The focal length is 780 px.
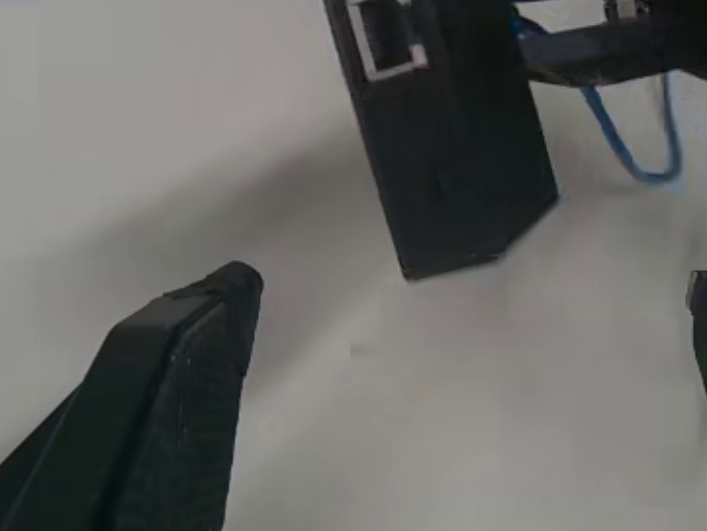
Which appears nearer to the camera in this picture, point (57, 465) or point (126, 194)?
point (57, 465)

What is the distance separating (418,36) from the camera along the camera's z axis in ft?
0.416

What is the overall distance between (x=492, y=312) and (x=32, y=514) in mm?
204

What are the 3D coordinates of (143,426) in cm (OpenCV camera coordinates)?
(-1.8, 1.4, 6.7)

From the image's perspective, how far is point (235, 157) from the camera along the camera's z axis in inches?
9.34

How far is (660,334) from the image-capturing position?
0.301 m

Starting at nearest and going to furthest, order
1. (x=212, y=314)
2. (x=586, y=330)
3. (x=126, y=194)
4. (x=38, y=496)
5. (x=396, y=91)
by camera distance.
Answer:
1. (x=38, y=496)
2. (x=212, y=314)
3. (x=396, y=91)
4. (x=126, y=194)
5. (x=586, y=330)

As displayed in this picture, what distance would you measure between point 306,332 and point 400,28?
104 mm

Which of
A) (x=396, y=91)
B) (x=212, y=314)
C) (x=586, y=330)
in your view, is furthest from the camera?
(x=586, y=330)

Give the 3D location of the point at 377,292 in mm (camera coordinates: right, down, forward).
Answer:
(7, 8, 233)

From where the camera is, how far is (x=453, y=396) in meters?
0.223

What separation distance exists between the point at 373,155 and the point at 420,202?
1.1 cm

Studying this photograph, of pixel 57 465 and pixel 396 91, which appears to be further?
pixel 396 91

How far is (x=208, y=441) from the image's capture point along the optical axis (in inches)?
3.36

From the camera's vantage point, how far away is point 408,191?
0.433ft

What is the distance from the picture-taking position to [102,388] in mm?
71

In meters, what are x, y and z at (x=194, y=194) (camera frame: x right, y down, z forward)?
(-0.044, -0.020, 0.220)

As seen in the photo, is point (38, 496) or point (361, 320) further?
point (361, 320)

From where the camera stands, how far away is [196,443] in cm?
8.1

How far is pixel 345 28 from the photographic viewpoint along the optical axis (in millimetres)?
128

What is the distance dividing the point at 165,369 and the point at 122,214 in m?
0.140
